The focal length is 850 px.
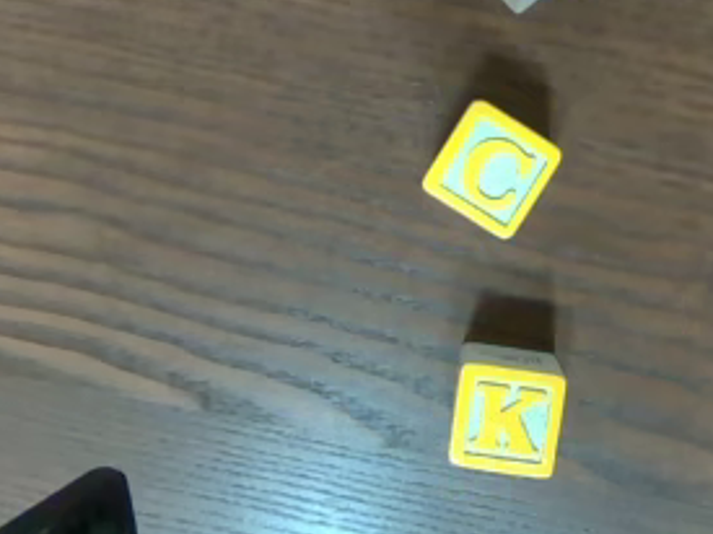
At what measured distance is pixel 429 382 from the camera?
271mm

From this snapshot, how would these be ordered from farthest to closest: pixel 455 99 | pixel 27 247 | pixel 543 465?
pixel 27 247 → pixel 455 99 → pixel 543 465

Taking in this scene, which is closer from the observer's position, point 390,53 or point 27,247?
point 390,53

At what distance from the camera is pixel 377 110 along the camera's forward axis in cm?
26.5

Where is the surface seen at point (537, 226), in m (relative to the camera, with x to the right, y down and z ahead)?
(0.058, -0.013, 0.262)

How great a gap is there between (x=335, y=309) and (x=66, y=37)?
0.122 meters

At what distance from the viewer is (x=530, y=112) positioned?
25.9cm

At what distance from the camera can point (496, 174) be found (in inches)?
9.13

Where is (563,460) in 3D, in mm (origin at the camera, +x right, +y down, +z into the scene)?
(67, 62, 268)

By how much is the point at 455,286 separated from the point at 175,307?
90 millimetres

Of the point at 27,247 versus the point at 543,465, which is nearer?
the point at 543,465

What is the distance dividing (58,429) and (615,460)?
0.181 m

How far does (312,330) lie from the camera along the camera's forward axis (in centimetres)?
27.4

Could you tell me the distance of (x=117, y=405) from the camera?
0.284 metres

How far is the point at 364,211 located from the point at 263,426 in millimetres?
77

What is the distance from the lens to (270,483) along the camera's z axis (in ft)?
0.922

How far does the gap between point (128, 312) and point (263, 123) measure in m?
0.075

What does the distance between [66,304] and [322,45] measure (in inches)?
4.63

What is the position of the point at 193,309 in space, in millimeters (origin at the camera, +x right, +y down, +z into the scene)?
(-51, 13, 278)

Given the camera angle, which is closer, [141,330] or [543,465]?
[543,465]

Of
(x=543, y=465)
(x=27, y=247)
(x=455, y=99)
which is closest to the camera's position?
(x=543, y=465)

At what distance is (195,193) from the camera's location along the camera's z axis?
0.274 meters

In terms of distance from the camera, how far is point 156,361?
281 mm
